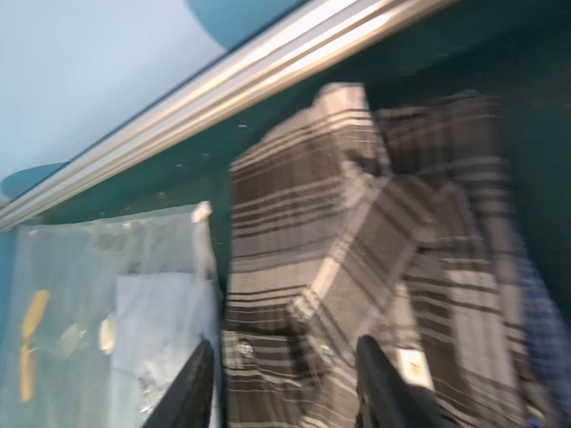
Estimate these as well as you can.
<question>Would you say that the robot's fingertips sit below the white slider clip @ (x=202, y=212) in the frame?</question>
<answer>Yep.</answer>
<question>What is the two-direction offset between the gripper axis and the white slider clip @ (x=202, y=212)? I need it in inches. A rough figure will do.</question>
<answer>Move the gripper 4 inches left and 4 inches down.</answer>
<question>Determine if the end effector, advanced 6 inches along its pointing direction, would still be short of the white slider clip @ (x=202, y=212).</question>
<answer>Yep</answer>
